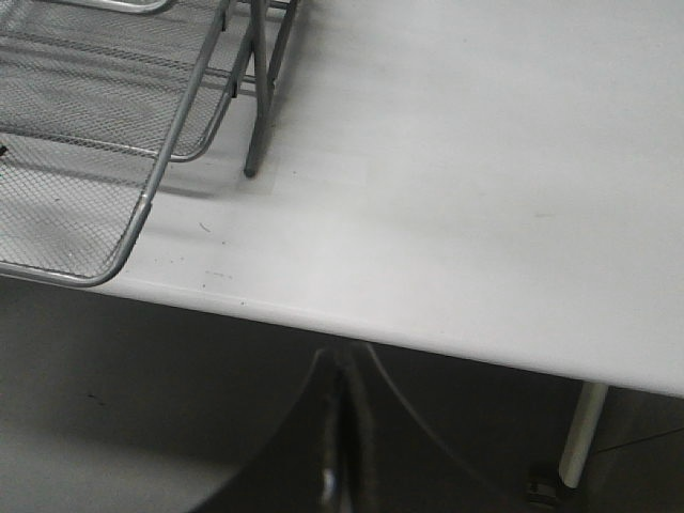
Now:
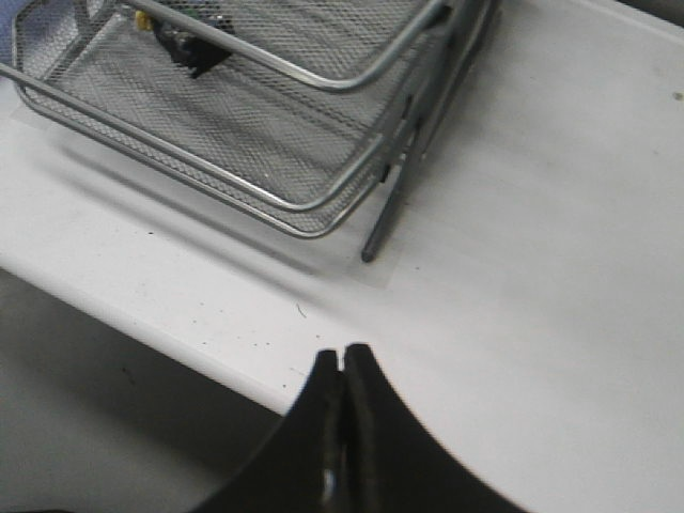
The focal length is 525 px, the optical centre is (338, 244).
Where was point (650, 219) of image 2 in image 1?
[469, 91]
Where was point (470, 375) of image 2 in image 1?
[353, 238]
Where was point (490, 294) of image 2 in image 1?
[355, 176]
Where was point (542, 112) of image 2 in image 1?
[368, 30]
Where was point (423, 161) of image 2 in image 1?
[276, 88]
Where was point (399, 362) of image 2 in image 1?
[294, 244]
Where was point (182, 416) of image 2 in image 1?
[156, 422]
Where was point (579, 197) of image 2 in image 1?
[411, 87]
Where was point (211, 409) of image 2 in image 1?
[182, 408]
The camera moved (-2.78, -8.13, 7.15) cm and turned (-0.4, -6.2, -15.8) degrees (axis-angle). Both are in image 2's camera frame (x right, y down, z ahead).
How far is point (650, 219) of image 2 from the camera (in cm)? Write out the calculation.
Match in image 1: (469, 91)
Lens distortion: small
Corrected for the turn = (469, 91) rotated by (0.4, 6.2, 15.8) degrees = (570, 132)
Disparity in y = 132 − 219 = -87 px
Pixels from centre = 132 − 244 = -112 px
Depth = (focal length × move down − pixels from centre × move ahead) / disparity = (525 × (-8.13) − (-112) × 7.15) / (-87) = (-4268.25 − (-800.8)) / (-87) = -3467.45 / (-87) = 39.9 cm
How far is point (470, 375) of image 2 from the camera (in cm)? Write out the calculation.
Match in image 1: (353, 238)
Lens distortion: small
Corrected for the turn = (353, 238) rotated by (0.4, 6.2, 15.8) degrees = (411, 246)
Disparity in y = 246 − 375 = -129 px
Pixels from centre = 246 − 244 = 2 px
Depth = (focal length × move down − pixels from centre × move ahead) / disparity = (525 × (-8.13) − 2 × 7.15) / (-129) = (-4268.25 − 14.3) / (-129) = -4282.55 / (-129) = 33.2 cm
